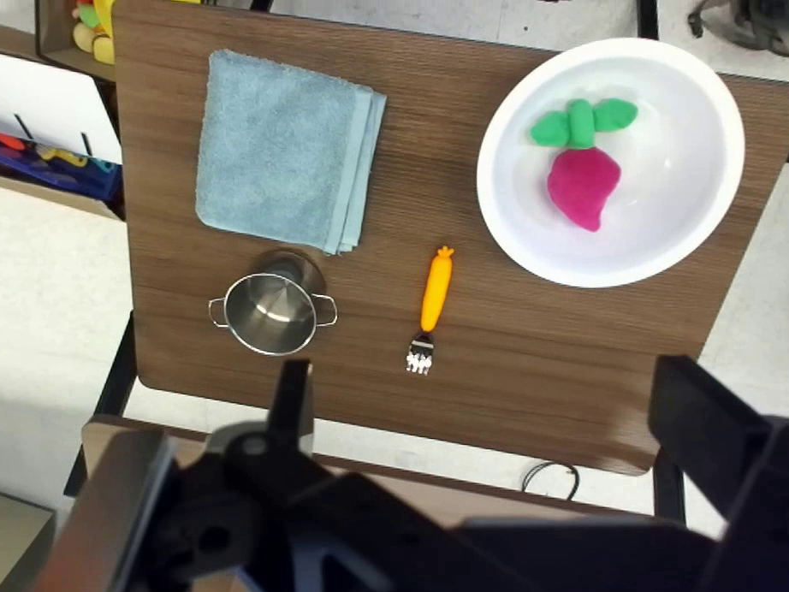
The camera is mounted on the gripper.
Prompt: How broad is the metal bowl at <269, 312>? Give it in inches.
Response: 4.3

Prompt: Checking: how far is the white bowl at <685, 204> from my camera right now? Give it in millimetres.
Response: 537

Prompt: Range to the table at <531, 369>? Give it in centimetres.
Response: 70.0

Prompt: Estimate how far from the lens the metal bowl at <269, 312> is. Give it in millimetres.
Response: 691

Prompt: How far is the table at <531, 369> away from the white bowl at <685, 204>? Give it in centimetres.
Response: 24.3

